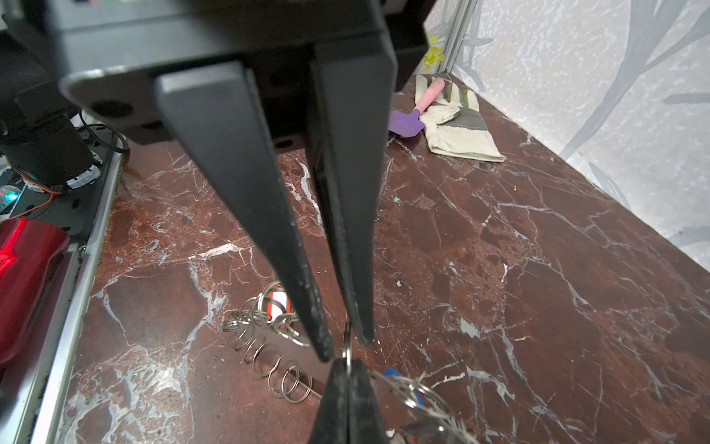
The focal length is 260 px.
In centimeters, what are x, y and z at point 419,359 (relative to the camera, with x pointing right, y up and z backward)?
(5.8, -11.7, -24.5)

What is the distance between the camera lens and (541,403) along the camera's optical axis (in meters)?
0.239

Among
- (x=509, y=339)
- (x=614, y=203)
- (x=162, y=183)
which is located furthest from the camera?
(x=614, y=203)

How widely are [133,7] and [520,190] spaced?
485 millimetres

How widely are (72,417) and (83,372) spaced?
0.093ft

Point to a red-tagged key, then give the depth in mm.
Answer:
(276, 303), 241 mm

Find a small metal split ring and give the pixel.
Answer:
[347,346]

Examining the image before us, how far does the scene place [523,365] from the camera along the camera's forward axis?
0.844ft

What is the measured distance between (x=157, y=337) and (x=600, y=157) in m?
0.697

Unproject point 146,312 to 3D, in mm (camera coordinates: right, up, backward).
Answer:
(-190, -77, -233)

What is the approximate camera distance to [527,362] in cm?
25.9

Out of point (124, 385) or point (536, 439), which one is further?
point (536, 439)

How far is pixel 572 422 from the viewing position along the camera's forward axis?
0.766 feet

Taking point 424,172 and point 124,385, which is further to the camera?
point 424,172

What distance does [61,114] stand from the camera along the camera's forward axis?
0.258 metres

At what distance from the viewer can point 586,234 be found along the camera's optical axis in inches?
15.22

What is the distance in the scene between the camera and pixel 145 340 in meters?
0.218

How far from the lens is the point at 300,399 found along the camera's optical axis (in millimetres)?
210

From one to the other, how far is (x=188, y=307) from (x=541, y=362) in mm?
338
